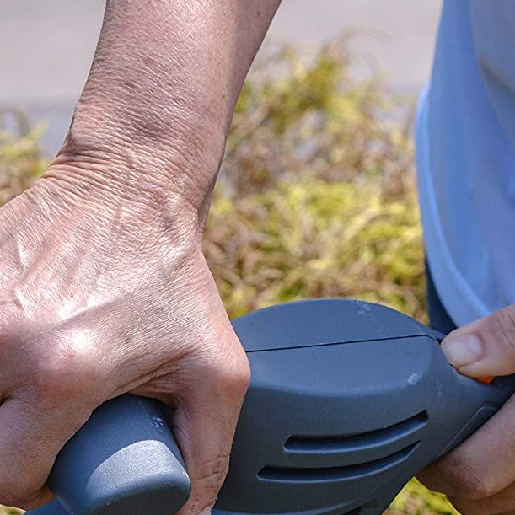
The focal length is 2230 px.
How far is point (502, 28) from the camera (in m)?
0.799
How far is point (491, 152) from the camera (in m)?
0.847
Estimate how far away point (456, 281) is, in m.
0.864
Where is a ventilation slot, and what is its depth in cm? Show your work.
Pixel: (346, 453)
Opposite edges: (259, 474), (428, 421)
Apparent span = sqrt((428 - 259)**2 + (474 - 421)**2) = 177 px
True span ~ 5.6 cm
Depth = focal length * true span / apparent span = 2230 * 5.6 / 177 = 70.6 cm
